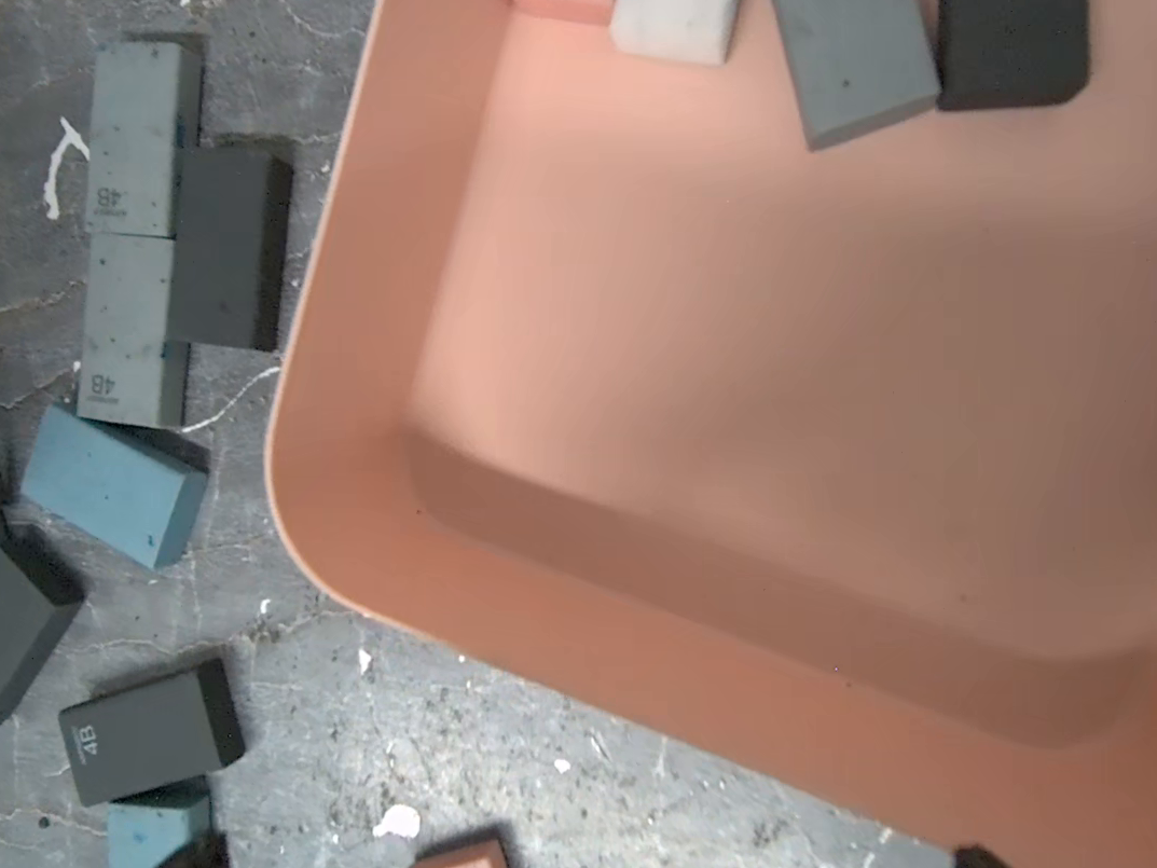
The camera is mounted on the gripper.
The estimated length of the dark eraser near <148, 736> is 2 inches.
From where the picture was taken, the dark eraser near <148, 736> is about 7 inches away.
